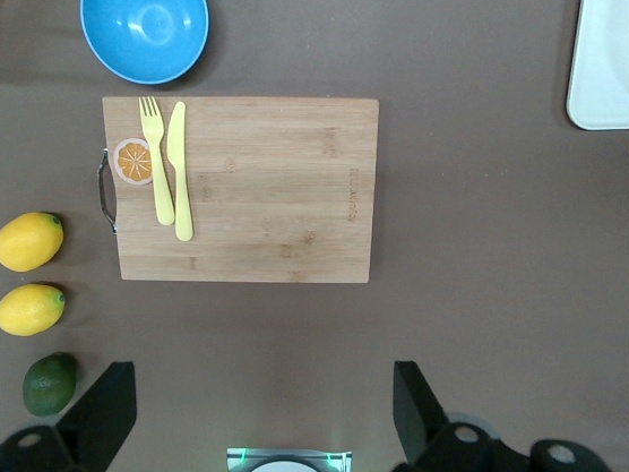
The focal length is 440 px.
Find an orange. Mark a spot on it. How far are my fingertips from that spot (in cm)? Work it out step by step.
Where the fingertips would meet: at (265, 371), depth ≈ 16.4 cm
Orange: at (132, 161), depth ≈ 53.2 cm
Ahead = object depth − fingertip depth = 53.2 − 16.4 = 36.8 cm
Right of the fingertips ≈ -18.5 cm
Down from the fingertips ≈ -11.6 cm
Total distance = √(ahead² + right² + down²) = √(36.8² + (-18.5)² + (-11.6)²) = 42.8 cm
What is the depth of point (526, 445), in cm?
66.3
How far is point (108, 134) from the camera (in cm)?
52.7
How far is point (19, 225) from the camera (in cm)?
52.7
